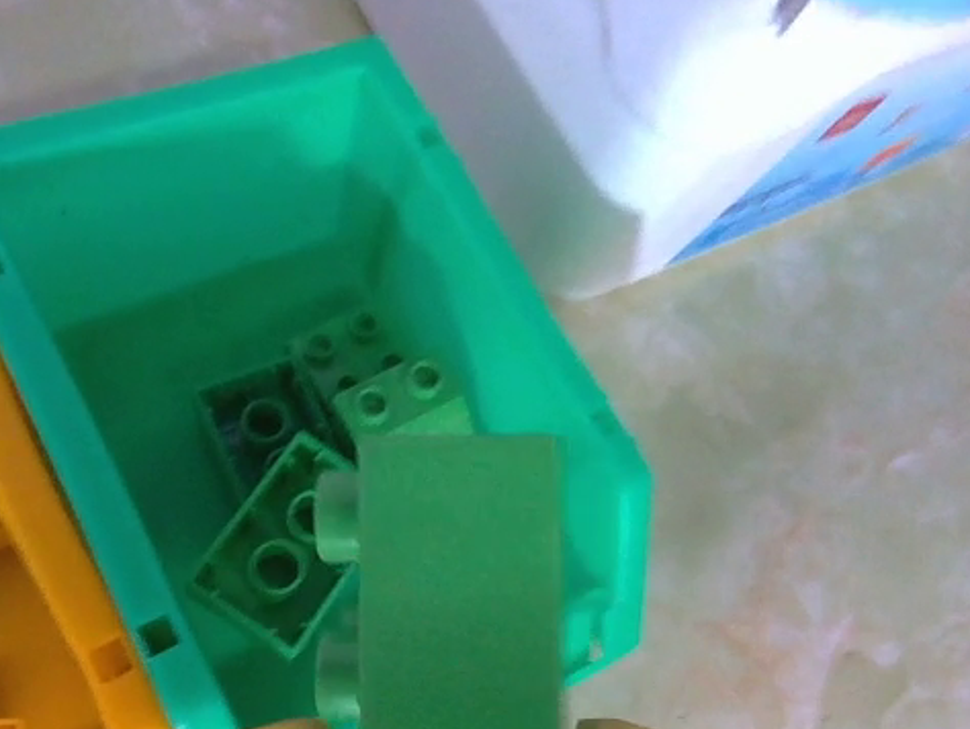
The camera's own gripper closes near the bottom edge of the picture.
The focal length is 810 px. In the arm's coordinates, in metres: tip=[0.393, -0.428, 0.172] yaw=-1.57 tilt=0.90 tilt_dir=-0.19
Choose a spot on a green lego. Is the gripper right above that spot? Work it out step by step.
Green lego: at (461, 644)
Going straight down, the gripper lands at: (451, 707)
Offset right in the picture ≈ -0.005 m
Offset up in the picture ≈ 0.004 m
Picture right, in the arm's axes = (cos(yaw), sin(yaw)) = (cos(-1.57), sin(-1.57)) = (0.001, -1.000)
Picture up, in the arm's axes = (-sin(yaw), cos(yaw)) = (1.000, 0.001)
Move = offset right × picture right + offset up × picture up = -0.005 × (0.001, -1.000) + 0.004 × (1.000, 0.001) = (0.004, 0.005) m
Target = tip + move = (0.393, -0.428) + (0.004, 0.005) = (0.397, -0.423) m
Distance to move = √(0.004² + 0.005²) = 0.006 m
Lined up (within 0.02 m)? 0.006 < 0.02, so yes
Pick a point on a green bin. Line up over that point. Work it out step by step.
Green bin: at (158, 119)
Going straight down, the gripper lands at: (451, 707)
Offset right in the picture ≈ -0.059 m
Offset up in the picture ≈ 0.139 m
Picture right, in the arm's axes = (cos(yaw), sin(yaw)) = (cos(-1.57), sin(-1.57)) = (0.001, -1.000)
Picture up, in the arm's axes = (-sin(yaw), cos(yaw)) = (1.000, 0.001)
Move = offset right × picture right + offset up × picture up = -0.059 × (0.001, -1.000) + 0.139 × (1.000, 0.001) = (0.139, 0.059) m
Target = tip + move = (0.393, -0.428) + (0.139, 0.059) = (0.532, -0.369) m
Distance to move = √(0.139² + 0.059²) = 0.151 m
Lined up before the move (within 0.02 m)? 0.151 ≥ 0.02, so no
